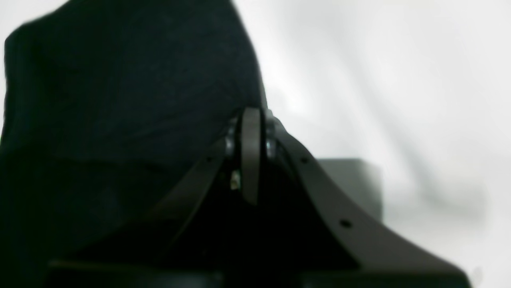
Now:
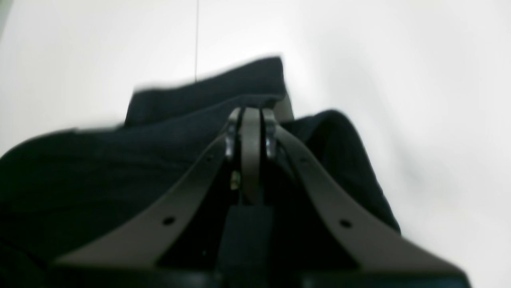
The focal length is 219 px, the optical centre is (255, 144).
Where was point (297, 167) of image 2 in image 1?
on the gripper
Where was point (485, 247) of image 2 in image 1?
out of view
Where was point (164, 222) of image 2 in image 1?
on the gripper
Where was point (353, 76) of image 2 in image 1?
[347, 132]
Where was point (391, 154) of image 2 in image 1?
hidden
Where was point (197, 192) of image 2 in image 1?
on the gripper
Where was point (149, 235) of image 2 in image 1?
on the gripper
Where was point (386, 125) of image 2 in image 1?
[397, 205]
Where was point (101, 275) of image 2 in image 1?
on the gripper
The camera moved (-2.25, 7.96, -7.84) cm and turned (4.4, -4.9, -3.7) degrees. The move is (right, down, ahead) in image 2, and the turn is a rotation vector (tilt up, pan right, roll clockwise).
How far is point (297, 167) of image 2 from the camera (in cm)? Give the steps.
Match in image 1: it moves with the camera, so can't triangulate
Depth ≈ 8.0 cm
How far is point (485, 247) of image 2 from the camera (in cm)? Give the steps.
Match in image 1: out of view, so can't triangulate
Depth ≈ 18.3 cm
